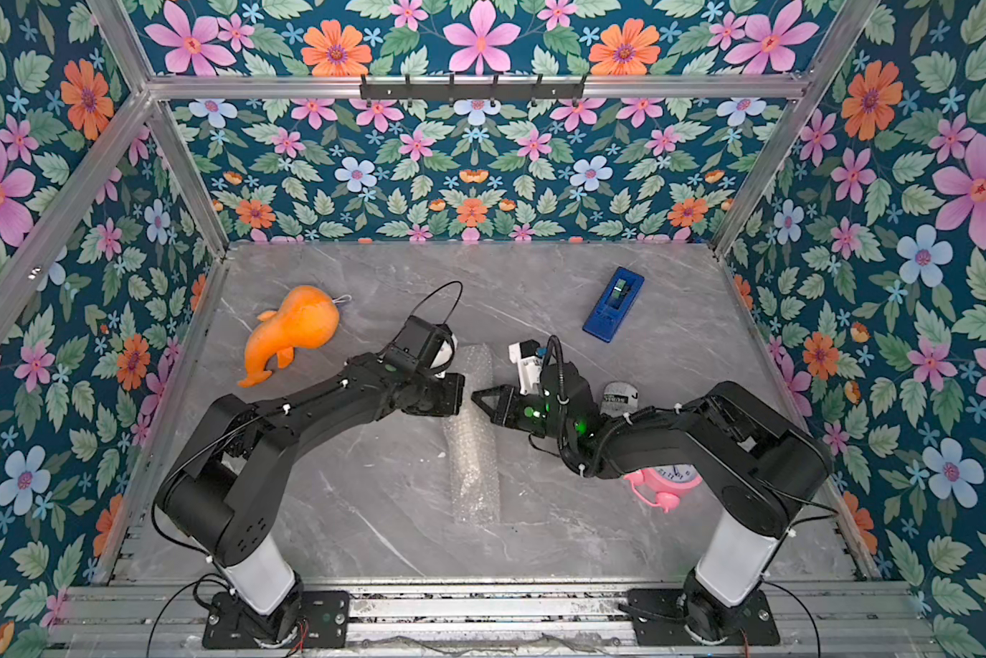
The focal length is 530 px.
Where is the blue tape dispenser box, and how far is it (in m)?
(603, 322), 1.025 m
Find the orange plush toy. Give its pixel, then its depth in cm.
(307, 317), 99.9 cm
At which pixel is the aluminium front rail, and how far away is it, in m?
(87, 618), 0.768 m
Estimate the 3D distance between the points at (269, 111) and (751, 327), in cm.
109.7
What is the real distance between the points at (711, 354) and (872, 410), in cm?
26.2
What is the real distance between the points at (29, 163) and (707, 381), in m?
1.177
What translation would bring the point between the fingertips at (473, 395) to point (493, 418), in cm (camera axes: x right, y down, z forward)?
2.5, 1.8, -9.0
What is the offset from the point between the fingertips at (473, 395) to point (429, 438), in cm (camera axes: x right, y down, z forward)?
-7.7, 7.8, 1.2
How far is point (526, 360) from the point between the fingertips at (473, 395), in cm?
12.0
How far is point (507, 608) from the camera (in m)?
0.768
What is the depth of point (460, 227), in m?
1.234
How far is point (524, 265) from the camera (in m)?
1.192
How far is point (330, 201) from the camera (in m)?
1.172
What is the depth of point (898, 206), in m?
0.792
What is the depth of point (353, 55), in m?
0.919
